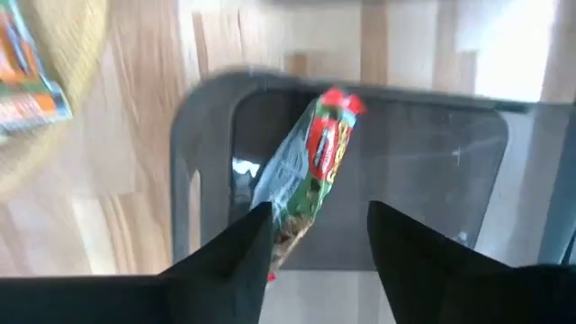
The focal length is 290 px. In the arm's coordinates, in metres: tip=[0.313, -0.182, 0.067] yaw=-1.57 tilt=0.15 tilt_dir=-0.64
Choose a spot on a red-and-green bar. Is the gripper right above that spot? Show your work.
Red-and-green bar: pixel (310, 171)
Going straight down, the gripper lands at: (302, 179)
Error right in the picture: about 0.004 m
Error up in the picture: about 0.004 m
Picture right, in the arm's axes = (cos(yaw), sin(yaw)) = (cos(-1.57), sin(-1.57)) = (0.001, -1.000)
Picture up, in the arm's axes = (-sin(yaw), cos(yaw)) = (1.000, 0.001)
Move = error right * picture right + error up * picture up = 0.004 * (0.001, -1.000) + 0.004 * (1.000, 0.001) = (0.004, -0.004) m
New position = tip + move = (0.313, -0.182) + (0.004, -0.004) = (0.317, -0.186) m
Length of the move = sqrt(0.004^2 + (-0.004)^2) = 0.006 m
Lined up (within 0.02 m)? 0.006 < 0.02, so yes
